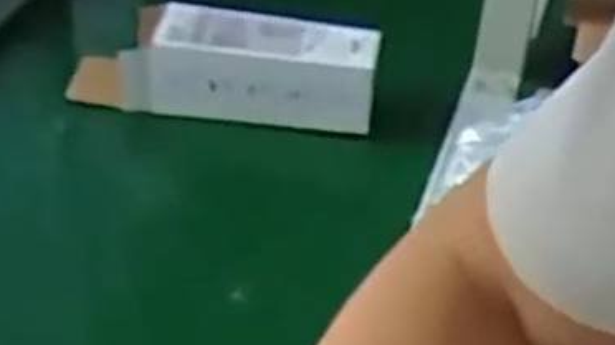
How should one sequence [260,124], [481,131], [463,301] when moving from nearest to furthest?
[463,301] < [481,131] < [260,124]

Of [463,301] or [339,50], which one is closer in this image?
[463,301]

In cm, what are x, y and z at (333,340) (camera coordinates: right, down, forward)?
(0.9, 6.1, 41.0)

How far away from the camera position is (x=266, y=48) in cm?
90.5

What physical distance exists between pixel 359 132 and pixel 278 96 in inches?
2.85

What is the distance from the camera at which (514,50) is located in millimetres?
968

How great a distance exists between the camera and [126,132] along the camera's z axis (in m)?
0.92

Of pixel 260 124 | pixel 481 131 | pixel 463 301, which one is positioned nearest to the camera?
pixel 463 301

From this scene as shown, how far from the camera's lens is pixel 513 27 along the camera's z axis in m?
0.96

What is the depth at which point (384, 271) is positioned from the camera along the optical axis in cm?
41.5

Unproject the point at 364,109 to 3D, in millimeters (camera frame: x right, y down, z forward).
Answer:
(45, -49, 899)

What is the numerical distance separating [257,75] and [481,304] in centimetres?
51.8

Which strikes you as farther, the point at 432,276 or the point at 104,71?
the point at 104,71

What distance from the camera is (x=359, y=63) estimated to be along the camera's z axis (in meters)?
0.89

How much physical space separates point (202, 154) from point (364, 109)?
0.443 ft

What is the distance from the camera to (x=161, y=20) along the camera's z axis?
91.0 cm

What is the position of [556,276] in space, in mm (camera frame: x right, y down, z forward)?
(78, 33, 354)

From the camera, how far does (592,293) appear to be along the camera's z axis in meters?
0.35

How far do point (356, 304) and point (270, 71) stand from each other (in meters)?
0.50

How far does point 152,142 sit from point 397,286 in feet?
1.76

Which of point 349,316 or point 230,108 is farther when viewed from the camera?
point 230,108

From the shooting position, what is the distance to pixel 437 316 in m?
0.40

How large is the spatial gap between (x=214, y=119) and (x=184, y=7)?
0.307ft
